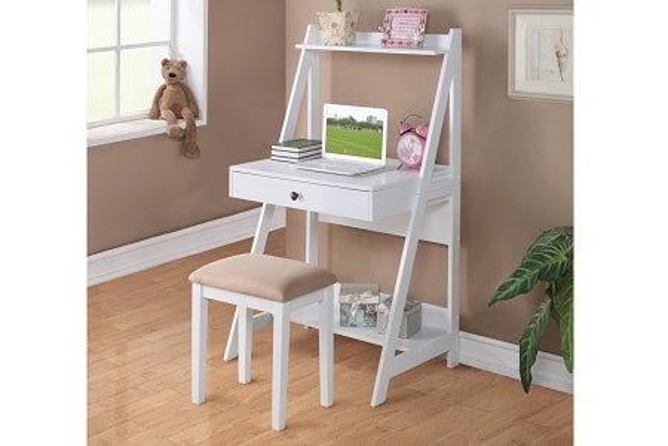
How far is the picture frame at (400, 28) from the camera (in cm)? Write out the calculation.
Endpoints: (379, 28), (426, 28)
True size ~ 16.2 cm
Size in the image = 426 - 379 = 47 px
Focal length ~ 1020 px
Depth = focal length * true size / size in the image = 1020 * 16.2 / 47 = 351.6 cm
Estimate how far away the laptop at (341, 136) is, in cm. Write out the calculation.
Endpoints: (298, 164), (385, 163)
True size ~ 31.1 cm
Size in the image = sqrt((385 - 298)**2 + (164 - 163)**2) = 87 px
Depth = focal length * true size / size in the image = 1020 * 31.1 / 87 = 364.6 cm
